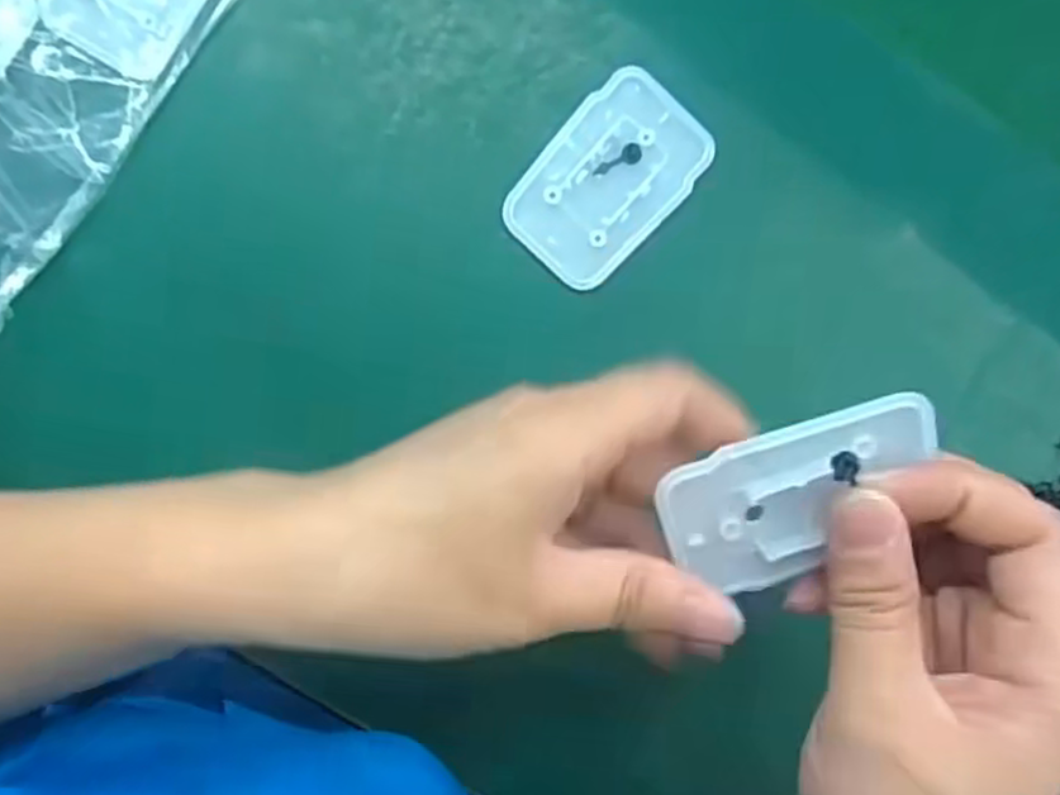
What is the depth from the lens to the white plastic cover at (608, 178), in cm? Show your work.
Opposite edges: (679, 102), (534, 257)
True span across the view ≈ 7.2 cm
Span in the image = √((679 - 534)² + (257 - 102)²) = 212 px
Focal length ≈ 900 px
Depth = focal length · true span / span in the image = 900 · 7.2 / 212 = 30.6 cm
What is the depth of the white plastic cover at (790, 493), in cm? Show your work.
Opposite edges: (665, 543), (940, 452)
True span across the view ≈ 7.1 cm
Span in the image = √((940 - 665)² + (543 - 452)²) = 290 px
Depth = focal length · true span / span in the image = 900 · 7.1 / 290 = 22.0 cm
